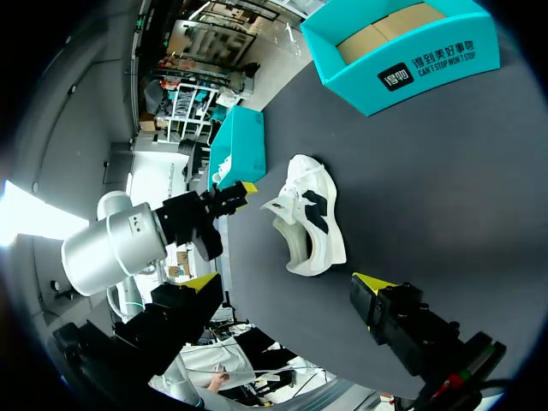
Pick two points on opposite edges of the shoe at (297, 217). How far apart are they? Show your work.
True span ≈ 13.6 cm
Edge pixels: (276, 227), (334, 203)
Span in pixels = √((334 − 276)² + (227 − 203)²) = 63 px
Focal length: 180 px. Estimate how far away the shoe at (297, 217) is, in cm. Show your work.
Depth = focal length × true span / span in pixels = 180 × 13.6 / 63 = 38.9 cm
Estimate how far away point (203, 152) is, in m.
3.42
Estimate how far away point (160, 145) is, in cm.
394.5
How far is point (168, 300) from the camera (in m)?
0.06
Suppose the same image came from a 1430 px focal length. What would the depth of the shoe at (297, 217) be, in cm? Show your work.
Depth = focal length × true span / span in pixels = 1430 × 13.6 / 63 = 308.7 cm
